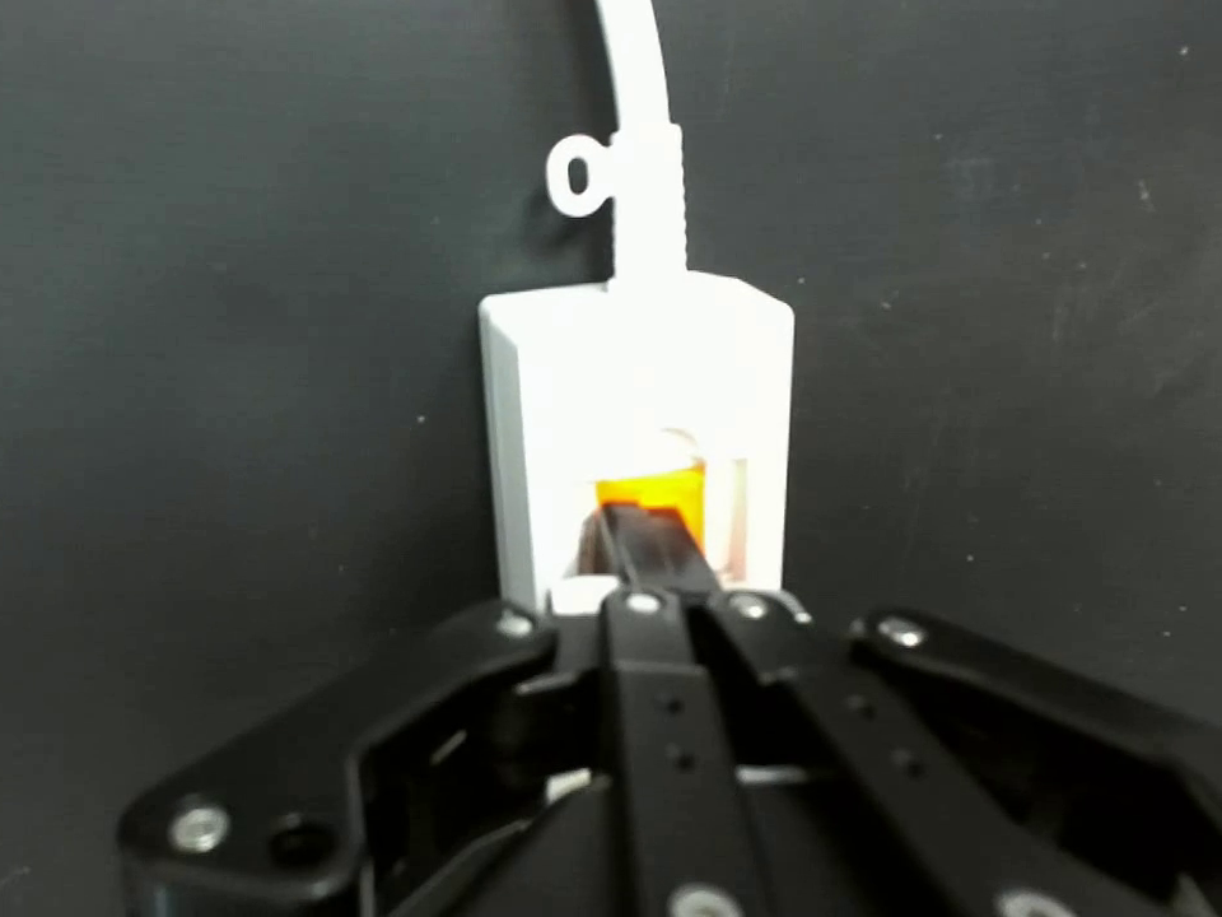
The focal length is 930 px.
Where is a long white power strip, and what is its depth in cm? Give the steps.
Position in the image: (638, 364)
Opposite edges: (480, 311), (757, 289)
Size in pixels = sqrt((757 - 480)**2 + (311 - 289)**2) = 278 px
Physical size ~ 5.1 cm
Depth = focal length * physical size / size in pixels = 930 * 5.1 / 278 = 17.1 cm
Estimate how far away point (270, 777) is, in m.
0.092
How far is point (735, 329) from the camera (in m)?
0.160
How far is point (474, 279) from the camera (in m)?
0.188
